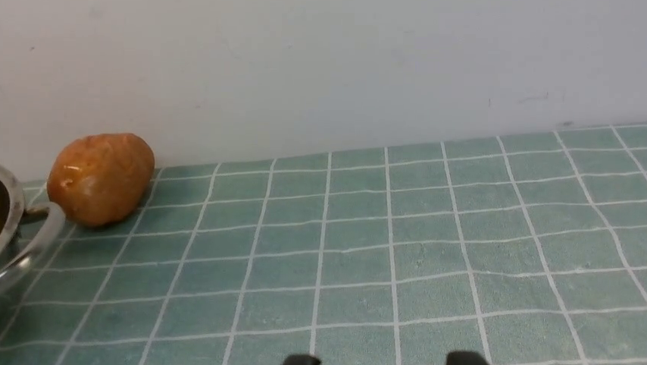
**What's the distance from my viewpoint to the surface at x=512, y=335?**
The camera is 0.367m from the surface at x=512, y=335.

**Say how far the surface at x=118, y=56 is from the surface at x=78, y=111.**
0.066m

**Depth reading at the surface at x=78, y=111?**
About 0.602m.

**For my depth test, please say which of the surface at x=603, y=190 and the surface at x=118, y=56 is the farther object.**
The surface at x=118, y=56, it's more distant.

